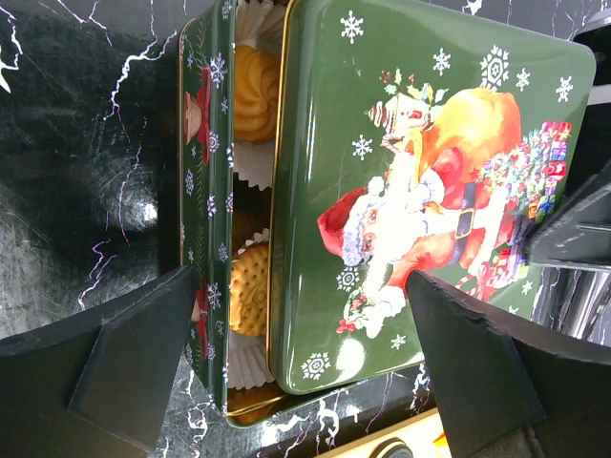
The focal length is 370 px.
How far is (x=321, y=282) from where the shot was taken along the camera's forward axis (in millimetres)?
147

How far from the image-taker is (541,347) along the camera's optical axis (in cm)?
7.4

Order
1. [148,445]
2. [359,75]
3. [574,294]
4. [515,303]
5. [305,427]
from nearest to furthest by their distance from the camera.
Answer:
1. [148,445]
2. [359,75]
3. [515,303]
4. [305,427]
5. [574,294]

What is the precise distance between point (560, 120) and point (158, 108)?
0.196m

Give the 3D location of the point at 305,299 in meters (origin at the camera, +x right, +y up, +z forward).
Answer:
(0.000, -0.026, 0.146)

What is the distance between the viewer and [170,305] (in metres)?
0.122

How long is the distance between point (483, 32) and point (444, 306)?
4.39 inches

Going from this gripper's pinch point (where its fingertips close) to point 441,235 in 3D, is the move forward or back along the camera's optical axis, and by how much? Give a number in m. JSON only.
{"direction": "forward", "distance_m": 0.022}

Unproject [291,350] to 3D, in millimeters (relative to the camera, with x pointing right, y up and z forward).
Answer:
(-6, -48, 150)

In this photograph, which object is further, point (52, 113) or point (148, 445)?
point (52, 113)

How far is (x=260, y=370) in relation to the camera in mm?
168

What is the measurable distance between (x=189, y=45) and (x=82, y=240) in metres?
0.090

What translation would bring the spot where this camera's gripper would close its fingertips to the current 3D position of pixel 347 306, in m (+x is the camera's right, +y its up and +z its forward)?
(0.019, -0.012, 0.008)

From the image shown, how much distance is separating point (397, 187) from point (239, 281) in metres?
0.077

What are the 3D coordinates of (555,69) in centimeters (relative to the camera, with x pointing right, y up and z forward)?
(11.7, 7.7, 17.3)

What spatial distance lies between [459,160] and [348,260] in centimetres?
6.7

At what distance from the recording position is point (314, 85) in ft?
0.403

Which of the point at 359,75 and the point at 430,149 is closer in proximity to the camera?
the point at 359,75

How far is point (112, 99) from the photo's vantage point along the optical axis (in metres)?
0.150

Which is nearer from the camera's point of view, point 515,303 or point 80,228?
point 80,228

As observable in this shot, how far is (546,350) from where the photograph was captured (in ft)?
0.237

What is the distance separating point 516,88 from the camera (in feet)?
0.544

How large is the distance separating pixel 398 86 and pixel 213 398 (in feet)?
0.462

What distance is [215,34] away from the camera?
116 mm

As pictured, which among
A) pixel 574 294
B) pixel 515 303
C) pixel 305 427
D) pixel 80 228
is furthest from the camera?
pixel 574 294

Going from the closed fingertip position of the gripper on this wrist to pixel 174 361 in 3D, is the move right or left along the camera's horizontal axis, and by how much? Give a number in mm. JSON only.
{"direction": "left", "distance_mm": 43}

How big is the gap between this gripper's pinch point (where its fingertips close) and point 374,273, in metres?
0.032
